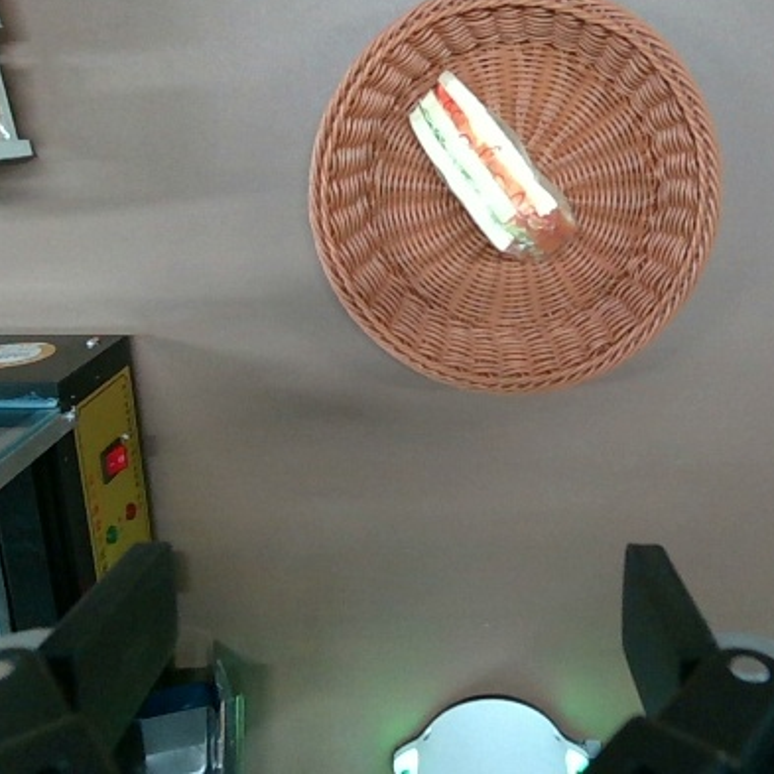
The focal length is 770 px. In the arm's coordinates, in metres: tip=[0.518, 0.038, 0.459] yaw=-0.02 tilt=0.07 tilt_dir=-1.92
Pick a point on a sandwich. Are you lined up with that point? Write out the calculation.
Sandwich: at (489, 164)
Where the gripper would land: (456, 245)
Error right in the picture ≈ 0.025 m
Error up in the picture ≈ 0.067 m
Picture right, in the arm's axes = (cos(yaw), sin(yaw)) = (cos(-0.02), sin(-0.02)) = (1.000, -0.020)
Picture up, in the arm's axes = (-sin(yaw), cos(yaw)) = (0.020, 1.000)
Move = error right · picture right + error up · picture up = 0.025 · (1.000, -0.020) + 0.067 · (0.020, 1.000) = (0.026, 0.067) m
Goal = tip + move = (0.518, 0.038) + (0.026, 0.067) = (0.544, 0.105) m
Length of the move = √(0.026² + 0.067²) = 0.072 m
Lined up (within 0.02 m)? 0.072 ≥ 0.02, so no
